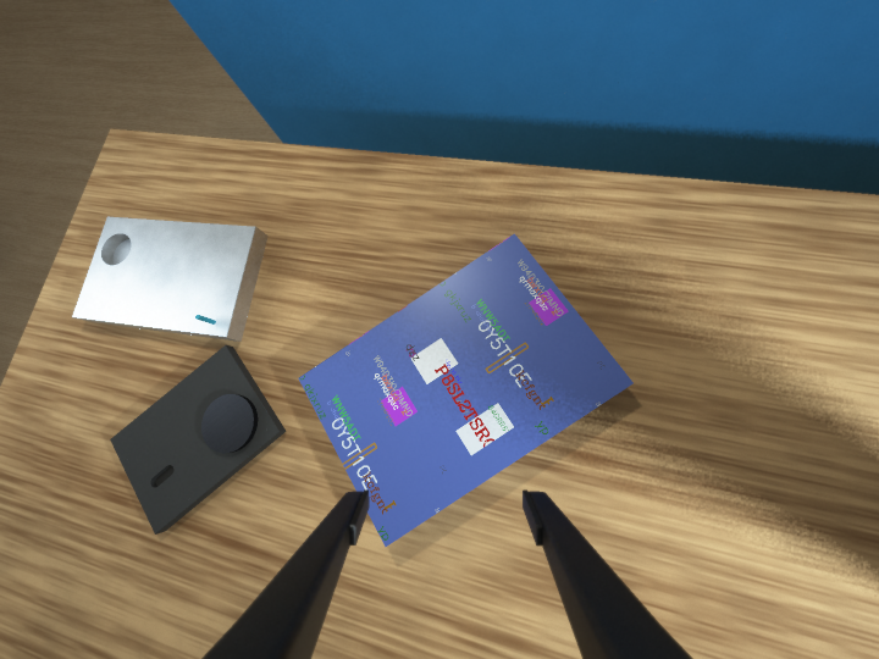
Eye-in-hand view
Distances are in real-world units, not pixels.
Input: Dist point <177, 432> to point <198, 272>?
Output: 0.148 m
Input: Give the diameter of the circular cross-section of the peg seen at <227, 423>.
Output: 0.050 m
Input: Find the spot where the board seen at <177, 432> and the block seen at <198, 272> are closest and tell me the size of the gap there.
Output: 0.006 m
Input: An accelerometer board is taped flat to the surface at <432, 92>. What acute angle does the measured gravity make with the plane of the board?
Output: 0 degrees
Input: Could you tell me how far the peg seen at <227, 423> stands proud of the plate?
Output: 0.006 m
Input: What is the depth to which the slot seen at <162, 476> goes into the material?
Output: 0.005 m
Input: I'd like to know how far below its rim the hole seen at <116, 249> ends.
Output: 0.012 m
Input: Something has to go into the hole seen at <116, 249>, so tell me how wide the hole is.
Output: 0.035 m
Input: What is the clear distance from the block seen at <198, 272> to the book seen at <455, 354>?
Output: 0.085 m
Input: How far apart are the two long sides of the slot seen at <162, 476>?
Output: 0.010 m
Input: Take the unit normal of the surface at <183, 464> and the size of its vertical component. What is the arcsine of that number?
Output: 90 degrees
